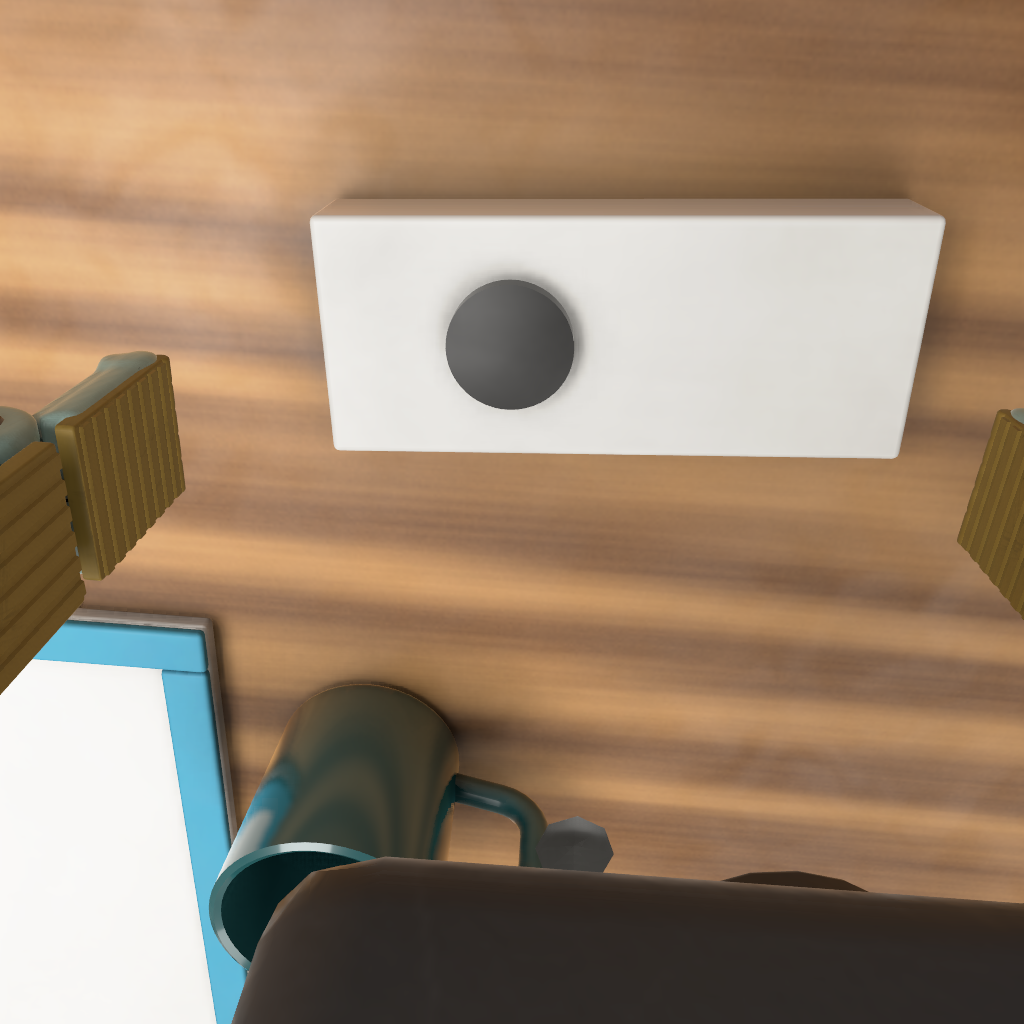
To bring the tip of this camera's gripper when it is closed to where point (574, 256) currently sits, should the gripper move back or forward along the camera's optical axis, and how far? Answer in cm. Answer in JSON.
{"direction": "forward", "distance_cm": 4.6}

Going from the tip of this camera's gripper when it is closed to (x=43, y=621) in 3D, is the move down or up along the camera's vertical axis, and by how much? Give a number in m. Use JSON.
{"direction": "down", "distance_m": 0.033}

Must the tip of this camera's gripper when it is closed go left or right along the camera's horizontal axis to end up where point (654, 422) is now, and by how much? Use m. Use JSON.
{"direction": "right", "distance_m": 0.028}

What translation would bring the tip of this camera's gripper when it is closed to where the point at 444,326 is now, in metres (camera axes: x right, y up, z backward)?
(-0.033, 0.039, -0.057)

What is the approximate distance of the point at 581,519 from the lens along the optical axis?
32.1cm

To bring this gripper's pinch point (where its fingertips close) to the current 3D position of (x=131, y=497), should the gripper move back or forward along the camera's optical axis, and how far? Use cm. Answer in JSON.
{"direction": "back", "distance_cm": 1.9}

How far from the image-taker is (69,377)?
0.308 metres

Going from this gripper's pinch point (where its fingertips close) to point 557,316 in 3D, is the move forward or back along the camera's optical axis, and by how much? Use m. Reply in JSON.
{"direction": "forward", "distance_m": 0.047}

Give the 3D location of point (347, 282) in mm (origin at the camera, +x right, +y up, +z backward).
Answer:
(-46, 64, -257)

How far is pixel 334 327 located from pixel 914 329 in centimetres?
16.2

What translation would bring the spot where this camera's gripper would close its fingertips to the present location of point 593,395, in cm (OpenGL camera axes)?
(1.0, 2.0, -6.4)

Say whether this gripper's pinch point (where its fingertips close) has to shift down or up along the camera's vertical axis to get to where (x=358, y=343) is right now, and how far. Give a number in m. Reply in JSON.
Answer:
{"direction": "up", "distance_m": 0.034}

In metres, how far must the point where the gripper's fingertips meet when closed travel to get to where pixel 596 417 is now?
0.069

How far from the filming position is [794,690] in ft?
1.149

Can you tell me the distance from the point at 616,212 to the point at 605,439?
6.5 centimetres

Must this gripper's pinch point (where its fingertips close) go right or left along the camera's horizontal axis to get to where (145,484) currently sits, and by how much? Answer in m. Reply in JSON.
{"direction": "left", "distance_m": 0.089}

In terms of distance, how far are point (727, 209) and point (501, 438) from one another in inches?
3.56

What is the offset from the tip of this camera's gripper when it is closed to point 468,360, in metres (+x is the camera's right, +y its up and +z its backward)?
(-0.026, 0.028, -0.054)

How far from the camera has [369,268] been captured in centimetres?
25.5

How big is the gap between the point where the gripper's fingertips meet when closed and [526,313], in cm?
6.3
